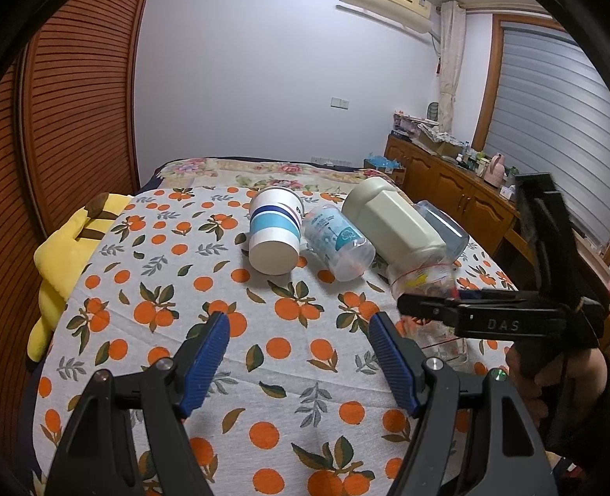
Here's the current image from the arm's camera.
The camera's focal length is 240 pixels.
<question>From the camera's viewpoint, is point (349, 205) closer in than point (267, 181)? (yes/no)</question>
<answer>Yes</answer>
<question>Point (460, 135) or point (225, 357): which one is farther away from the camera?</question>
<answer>I'd go with point (460, 135).</answer>
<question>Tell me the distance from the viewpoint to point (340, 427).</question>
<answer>5.5 in from the camera.</answer>
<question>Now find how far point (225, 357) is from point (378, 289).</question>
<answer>Looks like 7.2 in.</answer>
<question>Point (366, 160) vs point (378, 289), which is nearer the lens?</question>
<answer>The closer one is point (378, 289).</answer>
